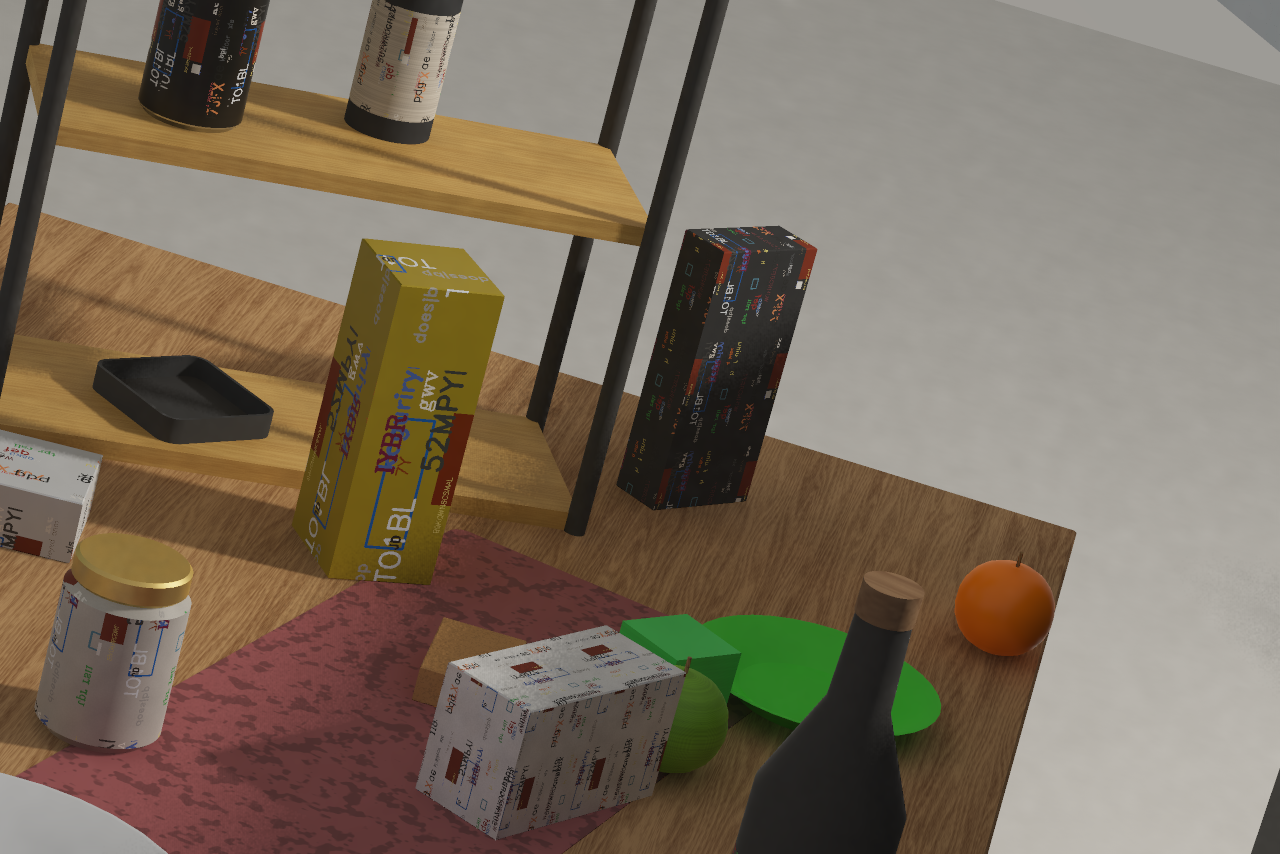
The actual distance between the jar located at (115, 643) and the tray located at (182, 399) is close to 0.51m.
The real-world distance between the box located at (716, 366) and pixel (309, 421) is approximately 0.27m.
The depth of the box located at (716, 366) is 2.95m.
